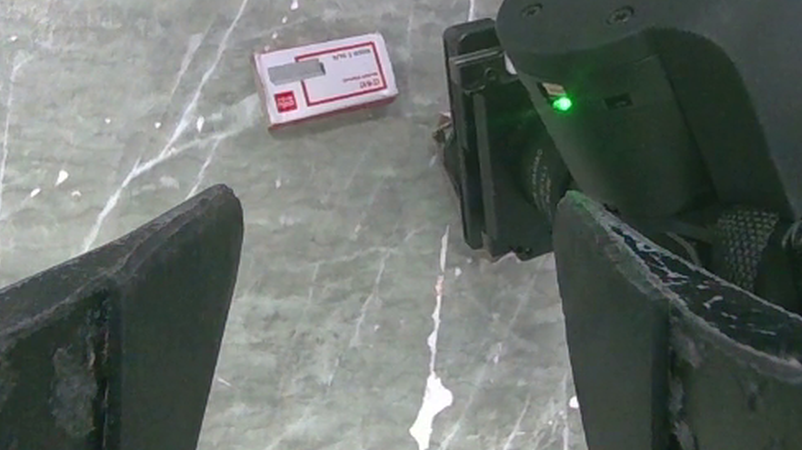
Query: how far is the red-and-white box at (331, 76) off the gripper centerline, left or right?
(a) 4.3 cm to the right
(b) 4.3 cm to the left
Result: b
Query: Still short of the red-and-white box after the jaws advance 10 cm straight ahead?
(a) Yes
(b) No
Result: a
